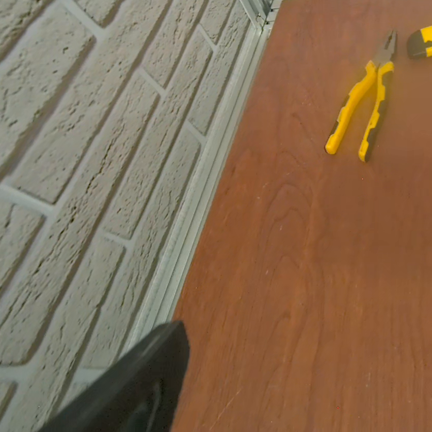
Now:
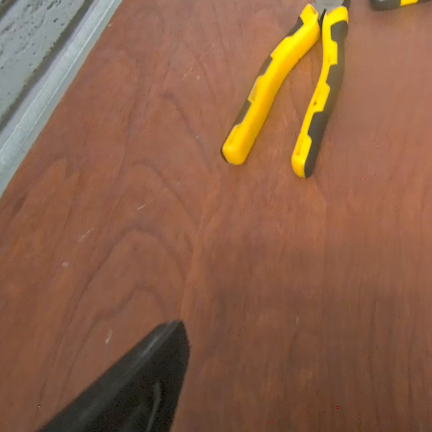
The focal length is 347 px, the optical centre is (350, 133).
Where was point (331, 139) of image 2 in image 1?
[379, 142]
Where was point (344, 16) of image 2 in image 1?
[390, 68]
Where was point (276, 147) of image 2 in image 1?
[351, 145]
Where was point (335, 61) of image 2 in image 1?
[383, 98]
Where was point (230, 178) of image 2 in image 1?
[328, 161]
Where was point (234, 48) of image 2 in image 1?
[328, 85]
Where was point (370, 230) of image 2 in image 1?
[396, 189]
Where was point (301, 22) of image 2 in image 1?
[365, 73]
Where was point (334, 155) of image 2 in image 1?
[381, 150]
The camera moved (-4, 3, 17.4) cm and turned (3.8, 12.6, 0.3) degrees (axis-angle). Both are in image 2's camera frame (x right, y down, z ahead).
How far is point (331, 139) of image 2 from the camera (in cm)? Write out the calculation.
In image 1: (379, 142)
Lens distortion: small
Corrected for the turn = (379, 142) rotated by (-3.8, -12.6, -0.3) degrees = (302, 165)
Parallax in x = 302 − 331 = -29 px
Pixels from centre = 302 − 350 = -48 px
Depth = (focal length × move right − pixels from centre × move ahead) / parallax = (347 × (-4) − (-48) × 17.4) / (-29) = (-1388 − (-835.2)) / (-29) = -552.8 / (-29) = 19.1 cm
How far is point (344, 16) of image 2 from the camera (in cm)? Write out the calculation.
In image 1: (390, 68)
Lens distortion: small, but non-square pixels can throw off triangulation
Depth ≈ 23.7 cm
